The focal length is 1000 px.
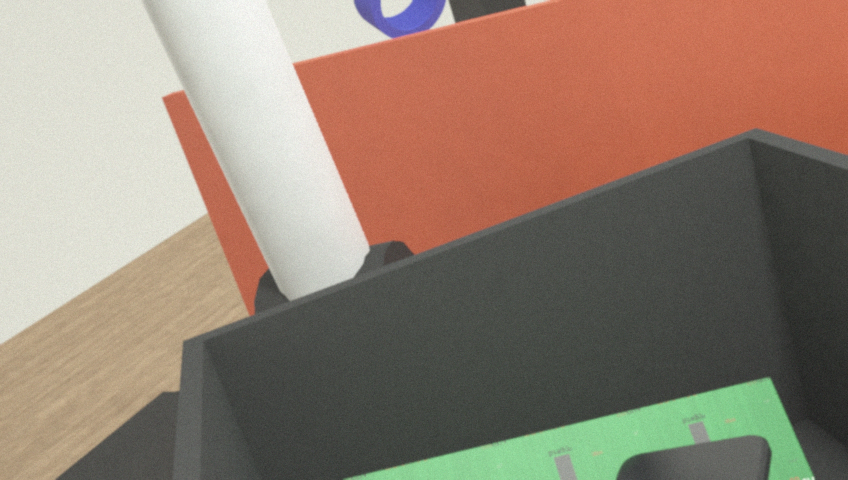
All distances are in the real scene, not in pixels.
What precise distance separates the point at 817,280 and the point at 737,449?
0.212 metres

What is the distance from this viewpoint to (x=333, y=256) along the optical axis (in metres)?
0.785

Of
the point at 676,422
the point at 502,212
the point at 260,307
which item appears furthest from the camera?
the point at 502,212

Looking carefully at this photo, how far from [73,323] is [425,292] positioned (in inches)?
179.42

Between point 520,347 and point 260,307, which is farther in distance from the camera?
point 260,307

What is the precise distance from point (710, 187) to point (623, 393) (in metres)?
0.152

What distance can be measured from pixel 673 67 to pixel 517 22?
154 millimetres

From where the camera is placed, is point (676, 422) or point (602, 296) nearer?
point (676, 422)

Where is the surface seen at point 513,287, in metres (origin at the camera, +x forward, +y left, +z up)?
(0.650, -0.058, -0.031)

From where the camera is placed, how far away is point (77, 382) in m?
4.066

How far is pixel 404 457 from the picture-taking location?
666 millimetres

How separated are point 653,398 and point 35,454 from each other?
3.272m

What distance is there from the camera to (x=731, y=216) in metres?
0.669

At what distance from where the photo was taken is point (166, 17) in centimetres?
69.9

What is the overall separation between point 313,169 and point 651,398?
0.981 feet

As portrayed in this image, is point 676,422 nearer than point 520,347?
Yes

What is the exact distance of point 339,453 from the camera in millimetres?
656

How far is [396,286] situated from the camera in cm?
63.4

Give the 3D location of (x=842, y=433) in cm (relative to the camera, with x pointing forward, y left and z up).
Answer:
(67.8, -28.3, -13.1)

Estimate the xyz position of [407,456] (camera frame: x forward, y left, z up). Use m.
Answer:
(0.666, 0.011, -0.144)

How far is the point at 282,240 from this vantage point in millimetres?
773

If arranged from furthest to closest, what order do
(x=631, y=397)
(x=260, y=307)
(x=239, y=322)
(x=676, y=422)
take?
1. (x=260, y=307)
2. (x=631, y=397)
3. (x=239, y=322)
4. (x=676, y=422)

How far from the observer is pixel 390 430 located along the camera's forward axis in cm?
65.9
